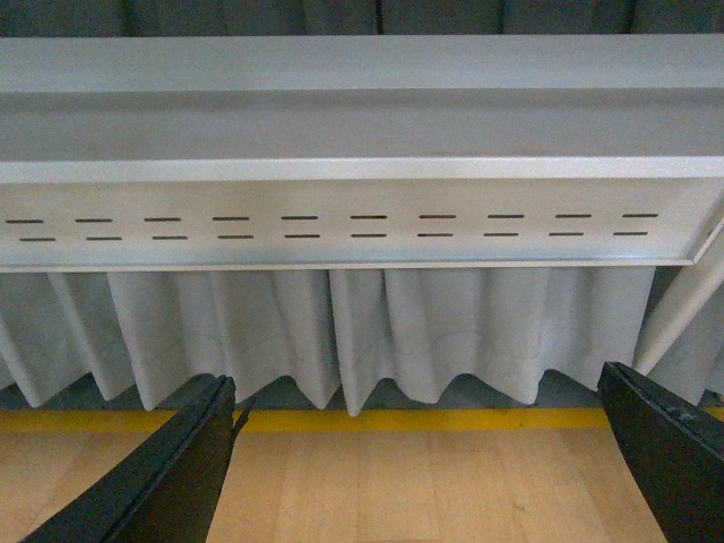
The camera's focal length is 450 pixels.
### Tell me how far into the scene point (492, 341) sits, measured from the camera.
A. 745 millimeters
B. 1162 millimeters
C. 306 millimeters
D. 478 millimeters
A

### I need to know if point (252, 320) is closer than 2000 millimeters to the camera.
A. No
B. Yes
B

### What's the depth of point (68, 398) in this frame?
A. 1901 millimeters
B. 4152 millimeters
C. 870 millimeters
C

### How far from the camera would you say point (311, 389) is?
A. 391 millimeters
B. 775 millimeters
B

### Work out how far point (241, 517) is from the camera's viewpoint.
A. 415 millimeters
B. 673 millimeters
B

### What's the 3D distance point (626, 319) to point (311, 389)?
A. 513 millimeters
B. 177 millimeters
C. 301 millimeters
A

